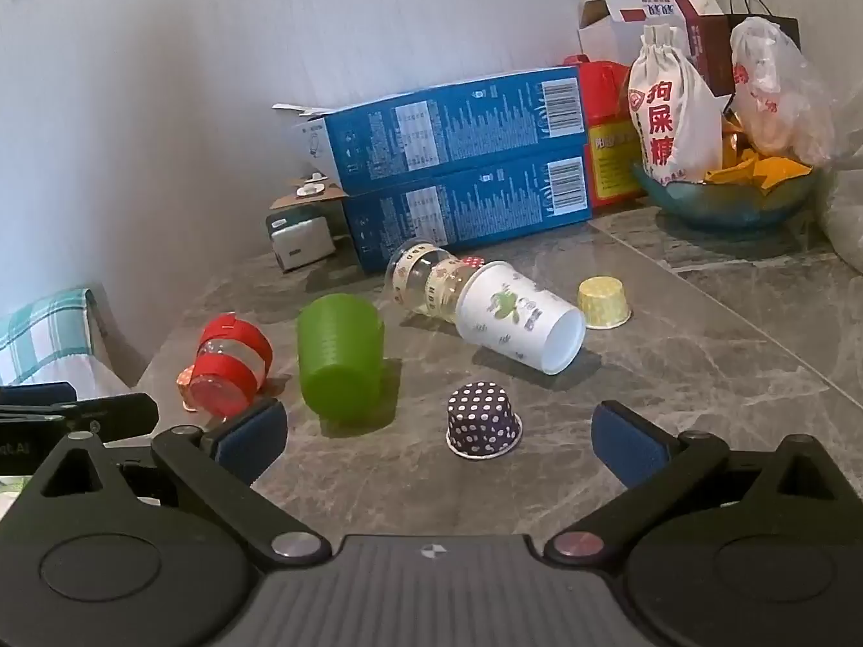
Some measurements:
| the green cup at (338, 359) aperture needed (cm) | 6.3 |
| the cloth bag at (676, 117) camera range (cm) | 44.3 |
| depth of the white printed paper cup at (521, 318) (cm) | 31.7 |
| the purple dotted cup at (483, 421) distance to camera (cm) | 27.7 |
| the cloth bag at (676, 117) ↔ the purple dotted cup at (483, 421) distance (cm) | 38.1 |
